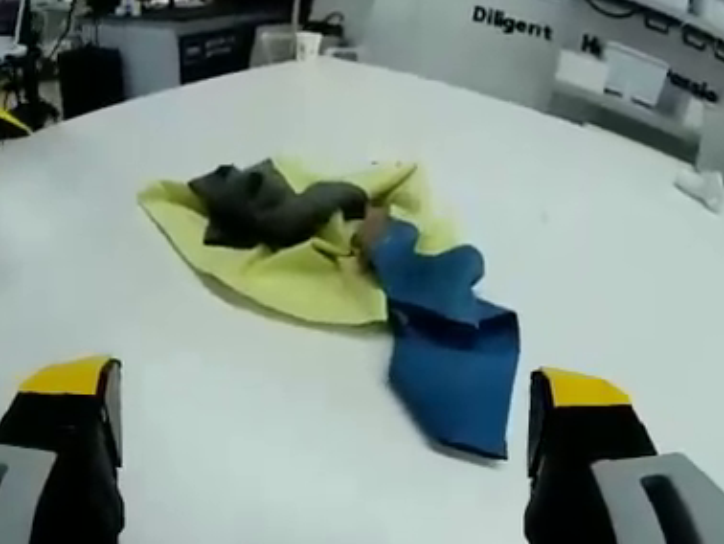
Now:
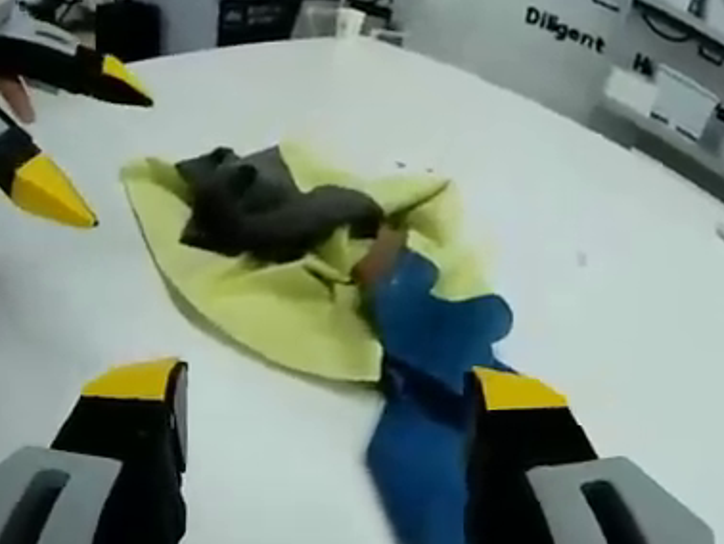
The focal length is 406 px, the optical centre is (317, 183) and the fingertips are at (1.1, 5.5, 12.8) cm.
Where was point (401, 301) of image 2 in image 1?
[393, 258]
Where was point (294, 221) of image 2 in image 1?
[296, 213]
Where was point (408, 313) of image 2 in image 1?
[400, 266]
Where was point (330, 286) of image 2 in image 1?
[334, 259]
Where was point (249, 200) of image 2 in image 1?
[260, 199]
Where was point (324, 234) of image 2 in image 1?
[323, 220]
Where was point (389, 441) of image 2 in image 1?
[405, 364]
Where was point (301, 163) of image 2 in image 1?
[293, 170]
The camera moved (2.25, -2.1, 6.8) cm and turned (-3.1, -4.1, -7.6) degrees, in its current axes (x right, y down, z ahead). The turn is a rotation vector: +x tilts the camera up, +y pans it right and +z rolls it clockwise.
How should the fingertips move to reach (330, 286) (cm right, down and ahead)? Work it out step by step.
Match in image 1: (334, 259)
Lens distortion: small
With the camera's turn undone = (334, 259) rotated by (3.1, 4.1, 7.6) degrees = (354, 240)
Disparity in y = 240 − 286 = -46 px
Pixels from centre = 240 − 183 = 57 px
Depth = (focal length × move down − pixels from centre × move ahead) / disparity = (406 × (-2.1) − 57 × 6.8) / (-46) = (-852.6 − 387.6) / (-46) = -1240.2 / (-46) = 27.0 cm
Right of the camera ≈ 0.9 cm
Down from the camera ≈ 7.0 cm
From the fingertips = (right, down, depth) − fingertips = (0.9, 7.0, 27.0) − (1.1, 5.5, 12.8) = (-0.2, 1.5, 14.2) cm
Between the fingers? no
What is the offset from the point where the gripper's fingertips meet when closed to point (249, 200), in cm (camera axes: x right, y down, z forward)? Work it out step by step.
Match in image 1: (260, 199)
Lens distortion: small
With the camera's turn undone = (260, 199) rotated by (3.1, 4.1, 7.6) degrees = (289, 171)
Disparity in x = 289 − 249 = 40 px
Pixels from centre = 289 − 317 = -28 px
Depth = (focal length × move right − pixels from centre × move ahead) / disparity = (406 × 2.25 − (-28) × 6.8) / 40 = (913.5 − (-190.4)) / 40 = 1103.9 / 40 = 27.6 cm
Right of the camera = (x − centre x) × depth / focal length = (249 − 317) × 27.6 / 406 = -4.6 cm
Down from the camera = (y − centre y) × depth / focal length = (200 − 183) × 27.6 / 406 = 1.2 cm
From the fingertips = (right, down, depth) − fingertips = (-4.6, 1.2, 27.6) − (1.1, 5.5, 12.8) = (-5.7, -4.3, 14.8) cm
Between the fingers? no
